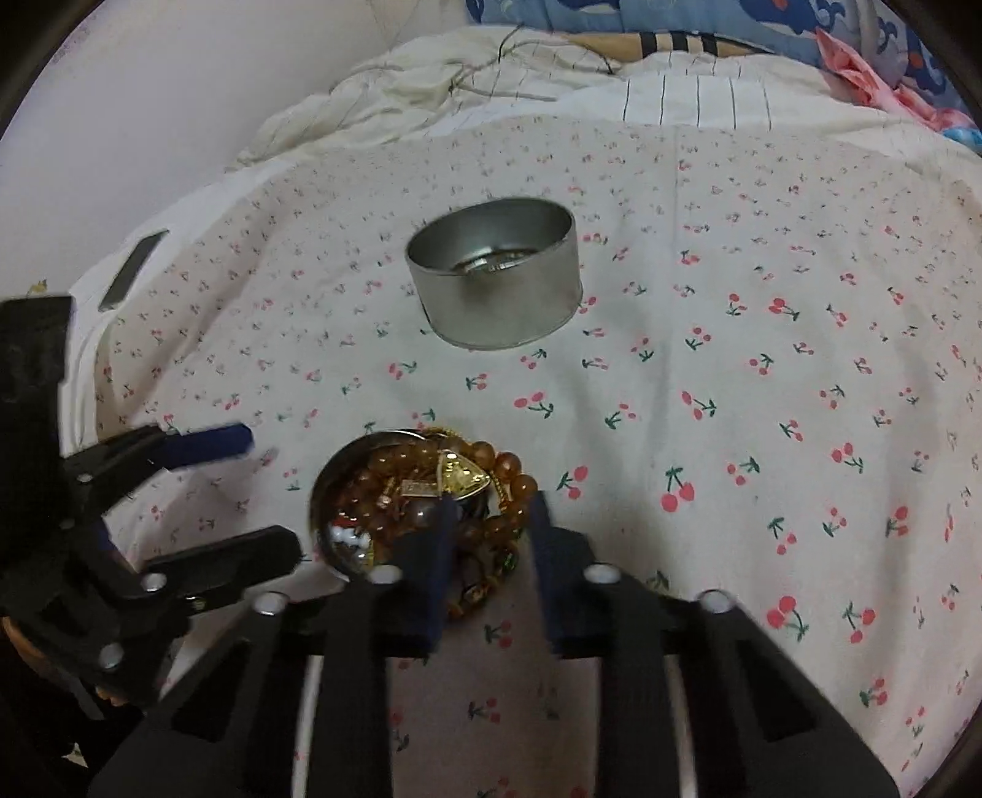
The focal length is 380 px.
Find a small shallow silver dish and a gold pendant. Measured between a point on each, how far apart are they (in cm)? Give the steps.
Small shallow silver dish: pixel (496, 270), depth ~ 17.0 cm
Gold pendant: pixel (461, 477), depth ~ 14.2 cm
Offset in the image plane ~ 9.3 cm
Depth offset = 17.0 - 14.2 = 2.8 cm
Distance = sqrt(offset in the image plane**2 + depth offset**2) = sqrt(9.3**2 + 2.8**2) = 9.7 cm
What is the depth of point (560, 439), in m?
0.159
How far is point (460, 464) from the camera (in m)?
0.145
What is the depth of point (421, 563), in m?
0.085
